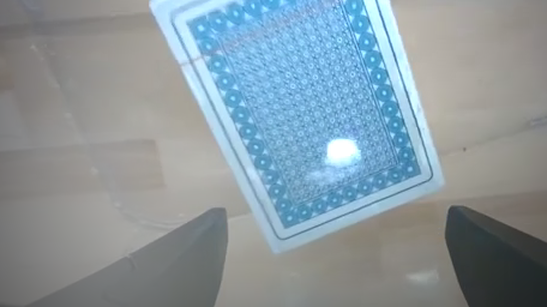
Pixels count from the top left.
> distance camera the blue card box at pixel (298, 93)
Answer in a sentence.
From where the picture was taken, the blue card box at pixel (298, 93) is about 12.0 centimetres away.
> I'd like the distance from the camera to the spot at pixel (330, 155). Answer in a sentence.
From the viewpoint of this photo, the spot at pixel (330, 155) is 12.6 centimetres away.
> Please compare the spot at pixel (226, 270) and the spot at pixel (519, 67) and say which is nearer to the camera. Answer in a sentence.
Weighing the spot at pixel (226, 270) against the spot at pixel (519, 67) for camera distance, the nearer is the spot at pixel (519, 67).
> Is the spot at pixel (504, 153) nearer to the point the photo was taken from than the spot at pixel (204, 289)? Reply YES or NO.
NO
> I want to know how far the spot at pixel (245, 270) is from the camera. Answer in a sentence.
The image puts the spot at pixel (245, 270) at a depth of 18.8 centimetres.
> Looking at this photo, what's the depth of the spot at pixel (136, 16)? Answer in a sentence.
The depth of the spot at pixel (136, 16) is 15.5 centimetres.
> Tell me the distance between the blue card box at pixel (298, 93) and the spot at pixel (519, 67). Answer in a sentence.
The vector from the blue card box at pixel (298, 93) to the spot at pixel (519, 67) has a length of 10.9 centimetres.
